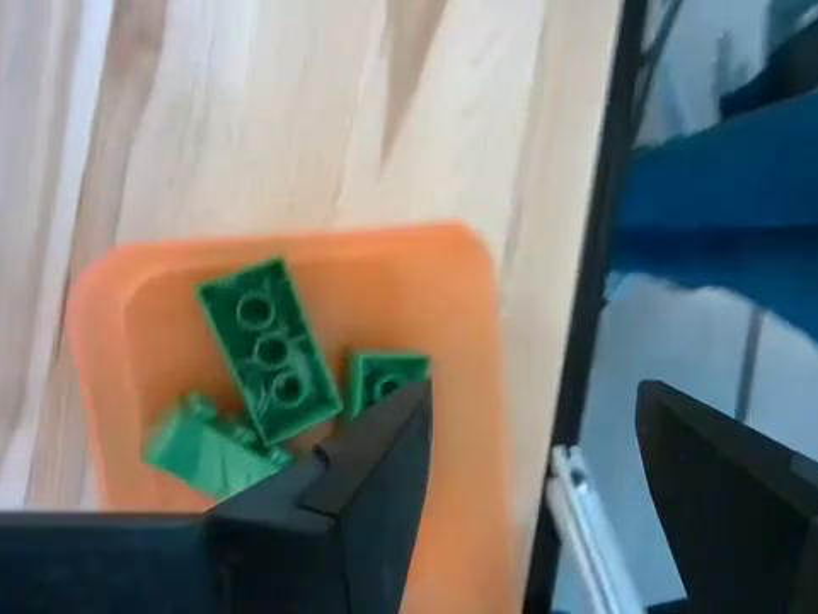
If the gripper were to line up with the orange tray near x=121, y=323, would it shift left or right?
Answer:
Left.
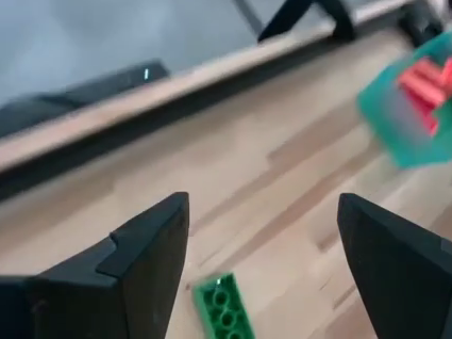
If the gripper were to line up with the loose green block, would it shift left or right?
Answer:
Left.
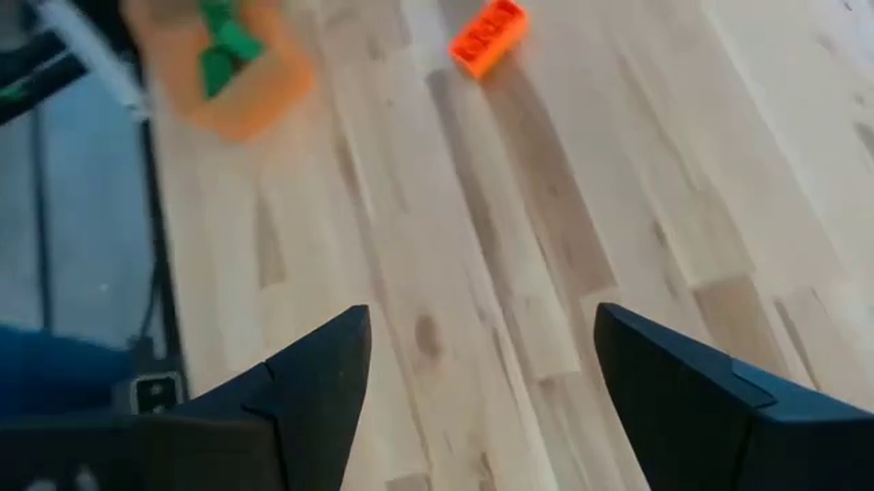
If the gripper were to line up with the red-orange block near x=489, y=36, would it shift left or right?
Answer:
Right.
